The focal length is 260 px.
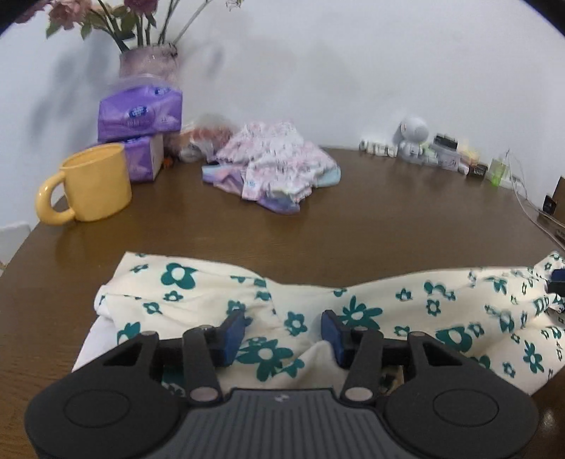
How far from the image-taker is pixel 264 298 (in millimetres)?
175

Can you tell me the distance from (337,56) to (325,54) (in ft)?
0.109

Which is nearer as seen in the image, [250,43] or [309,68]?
[250,43]

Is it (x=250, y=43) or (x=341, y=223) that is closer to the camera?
(x=341, y=223)

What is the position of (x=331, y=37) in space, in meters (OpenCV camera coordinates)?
(0.119, -0.535, 0.472)

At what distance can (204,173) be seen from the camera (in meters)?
0.373

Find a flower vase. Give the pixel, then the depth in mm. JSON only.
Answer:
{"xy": [148, 63], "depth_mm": 338}

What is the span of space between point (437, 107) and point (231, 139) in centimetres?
65.8

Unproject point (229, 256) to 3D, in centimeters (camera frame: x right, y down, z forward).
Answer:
(-4.9, 0.0, 23.8)

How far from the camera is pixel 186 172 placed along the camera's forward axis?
406 millimetres

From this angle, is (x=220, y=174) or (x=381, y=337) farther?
(x=220, y=174)

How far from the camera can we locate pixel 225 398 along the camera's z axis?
6.1cm

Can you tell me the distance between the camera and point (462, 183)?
1.889ft

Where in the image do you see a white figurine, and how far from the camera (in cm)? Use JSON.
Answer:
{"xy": [411, 138], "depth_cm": 63.0}

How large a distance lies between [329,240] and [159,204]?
0.717 ft

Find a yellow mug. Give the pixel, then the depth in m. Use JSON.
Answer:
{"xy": [92, 184], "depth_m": 0.248}

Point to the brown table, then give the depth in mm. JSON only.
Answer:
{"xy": [353, 219], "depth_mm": 319}

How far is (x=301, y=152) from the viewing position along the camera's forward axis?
0.436 metres

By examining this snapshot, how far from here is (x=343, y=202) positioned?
35.8 centimetres

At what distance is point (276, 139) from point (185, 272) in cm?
33.9

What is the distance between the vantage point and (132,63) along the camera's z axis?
32.8 cm
